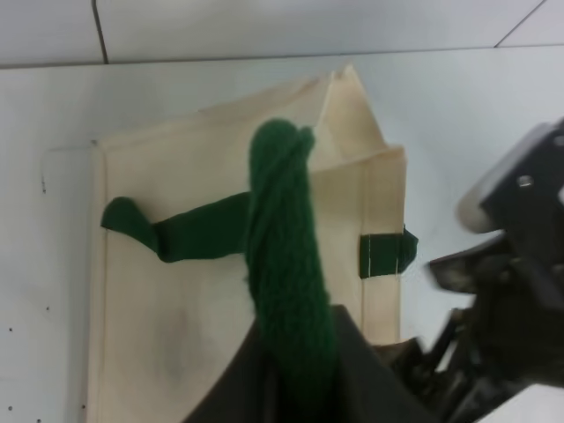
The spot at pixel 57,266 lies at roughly 0.438 m from the camera.
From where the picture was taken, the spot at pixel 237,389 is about 0.087 m away.
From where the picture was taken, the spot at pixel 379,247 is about 0.465 m away.
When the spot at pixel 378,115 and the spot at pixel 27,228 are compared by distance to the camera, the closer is the spot at pixel 27,228.
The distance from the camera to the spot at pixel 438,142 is 0.520 m.
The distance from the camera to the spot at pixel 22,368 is 0.421 m.
